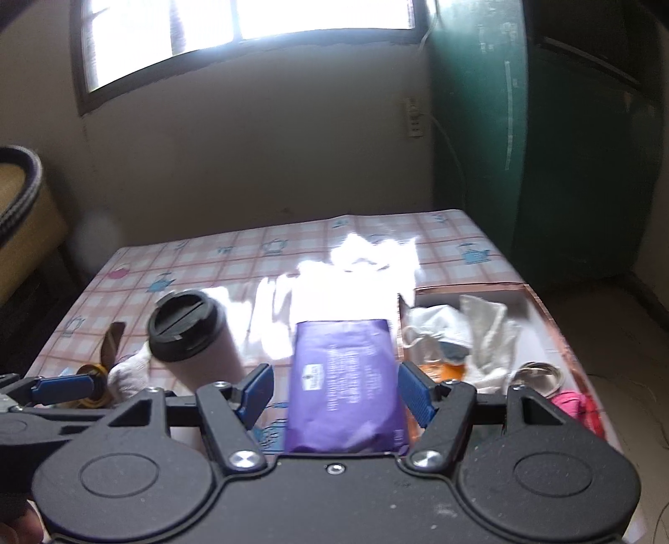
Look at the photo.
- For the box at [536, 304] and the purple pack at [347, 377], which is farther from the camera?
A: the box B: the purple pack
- A
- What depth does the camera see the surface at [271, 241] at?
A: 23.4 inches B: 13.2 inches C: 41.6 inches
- A
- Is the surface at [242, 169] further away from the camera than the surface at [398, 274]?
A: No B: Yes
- B
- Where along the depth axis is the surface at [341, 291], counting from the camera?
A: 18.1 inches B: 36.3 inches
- A
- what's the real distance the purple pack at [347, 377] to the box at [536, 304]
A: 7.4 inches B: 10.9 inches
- B
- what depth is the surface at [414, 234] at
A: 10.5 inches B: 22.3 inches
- B
